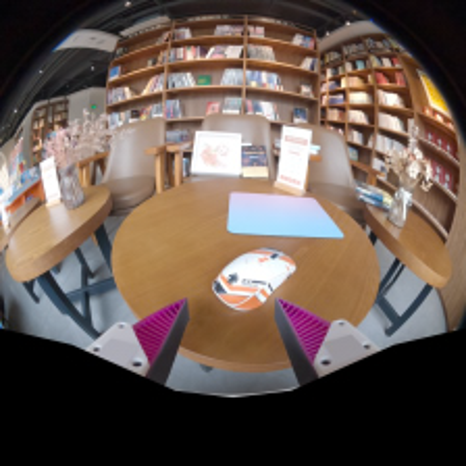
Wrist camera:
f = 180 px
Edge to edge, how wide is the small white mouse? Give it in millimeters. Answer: 64 millimeters
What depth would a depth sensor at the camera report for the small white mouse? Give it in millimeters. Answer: 226 millimeters
